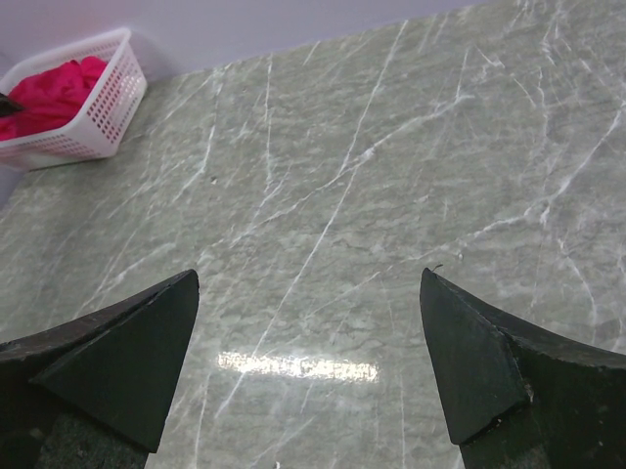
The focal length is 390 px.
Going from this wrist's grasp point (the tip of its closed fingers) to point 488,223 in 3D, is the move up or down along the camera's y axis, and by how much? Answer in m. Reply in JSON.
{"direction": "up", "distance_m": 0.028}

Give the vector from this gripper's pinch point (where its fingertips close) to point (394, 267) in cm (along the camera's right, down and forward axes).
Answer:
(8.3, 1.8, 25.5)

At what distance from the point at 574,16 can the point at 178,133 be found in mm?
612

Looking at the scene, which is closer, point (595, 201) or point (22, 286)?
point (595, 201)

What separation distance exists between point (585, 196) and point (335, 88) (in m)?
0.366

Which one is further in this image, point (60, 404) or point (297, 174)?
point (297, 174)

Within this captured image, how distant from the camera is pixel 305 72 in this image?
24.73 inches

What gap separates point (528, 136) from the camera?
428mm

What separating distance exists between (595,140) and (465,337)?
0.410m

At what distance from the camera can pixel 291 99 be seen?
60.4cm

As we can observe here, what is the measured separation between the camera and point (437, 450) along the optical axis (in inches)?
12.26

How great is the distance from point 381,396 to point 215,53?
665 millimetres

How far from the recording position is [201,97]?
2.290 ft

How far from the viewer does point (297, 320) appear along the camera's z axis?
1.350ft

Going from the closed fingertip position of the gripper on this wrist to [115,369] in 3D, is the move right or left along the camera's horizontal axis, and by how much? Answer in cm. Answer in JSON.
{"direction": "left", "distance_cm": 4.4}

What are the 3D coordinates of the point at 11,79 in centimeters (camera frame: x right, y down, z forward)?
(-65.7, -32.5, 80.5)

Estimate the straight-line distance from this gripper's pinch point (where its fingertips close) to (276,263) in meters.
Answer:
0.313

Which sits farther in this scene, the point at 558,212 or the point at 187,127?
the point at 187,127

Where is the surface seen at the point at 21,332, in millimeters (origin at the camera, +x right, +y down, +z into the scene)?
(-437, 146, 552)

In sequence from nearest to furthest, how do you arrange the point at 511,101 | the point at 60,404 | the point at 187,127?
the point at 60,404 → the point at 511,101 → the point at 187,127

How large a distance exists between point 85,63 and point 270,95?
1.364 ft

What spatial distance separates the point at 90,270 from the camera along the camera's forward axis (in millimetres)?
566

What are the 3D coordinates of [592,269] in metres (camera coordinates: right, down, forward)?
(0.242, 0.033, 0.339)

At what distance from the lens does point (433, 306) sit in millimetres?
130

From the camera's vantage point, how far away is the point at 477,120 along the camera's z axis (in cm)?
46.2

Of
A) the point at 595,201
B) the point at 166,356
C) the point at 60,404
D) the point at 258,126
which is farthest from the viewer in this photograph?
the point at 258,126

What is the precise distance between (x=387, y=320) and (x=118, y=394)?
0.312m
